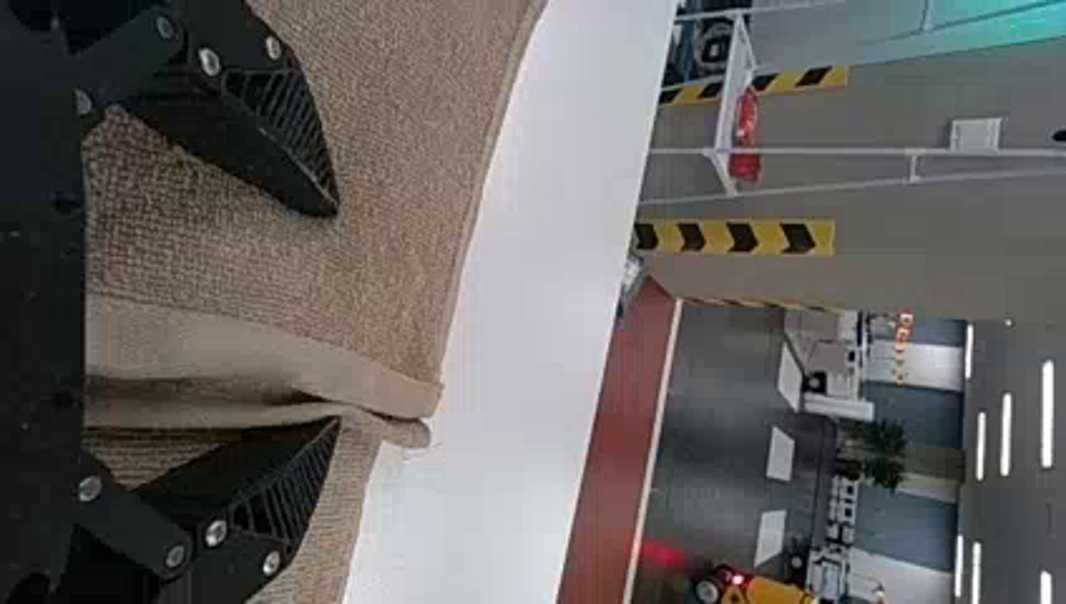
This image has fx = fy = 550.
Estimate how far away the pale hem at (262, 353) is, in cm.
16.3
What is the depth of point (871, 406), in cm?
776.3
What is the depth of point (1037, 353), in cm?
695.9
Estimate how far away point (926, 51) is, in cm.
187.5
